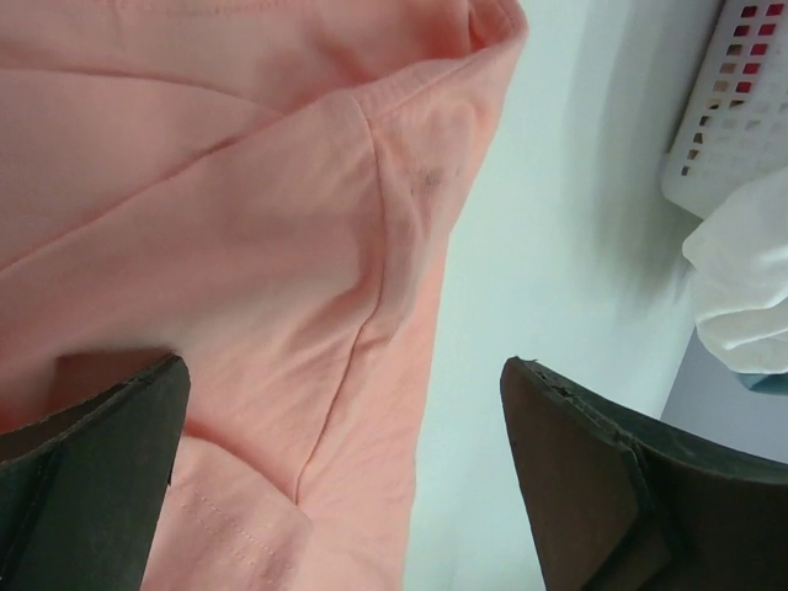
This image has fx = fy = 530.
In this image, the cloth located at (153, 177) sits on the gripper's left.
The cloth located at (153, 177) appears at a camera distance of 0.13 meters.
